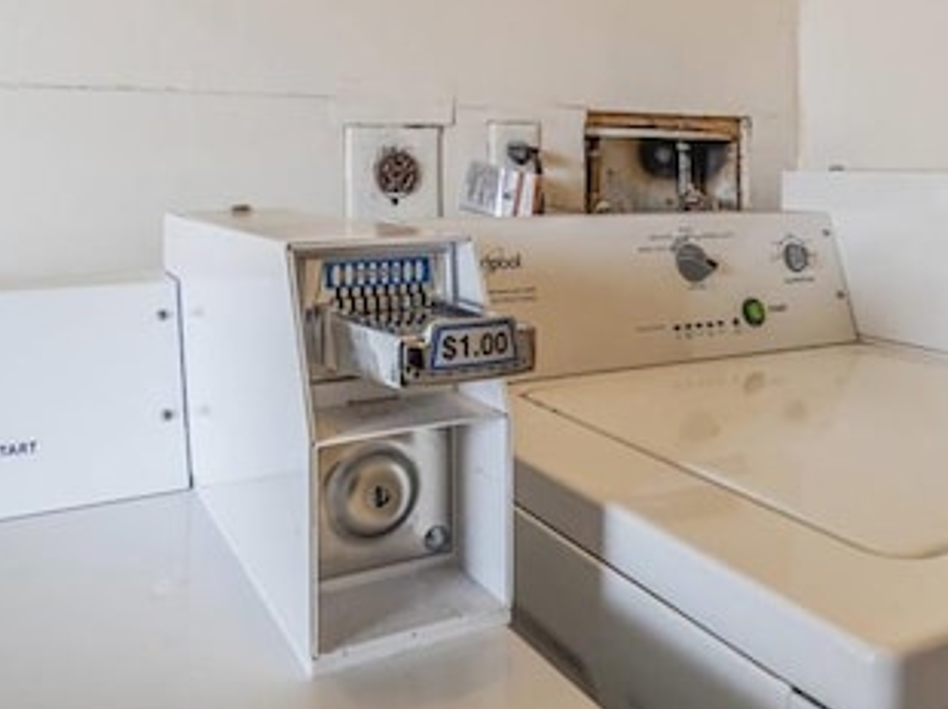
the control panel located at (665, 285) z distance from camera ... 135cm
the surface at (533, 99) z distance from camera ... 156cm
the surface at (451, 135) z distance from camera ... 150cm
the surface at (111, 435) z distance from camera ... 106cm
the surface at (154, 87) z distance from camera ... 133cm
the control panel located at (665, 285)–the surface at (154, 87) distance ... 64cm
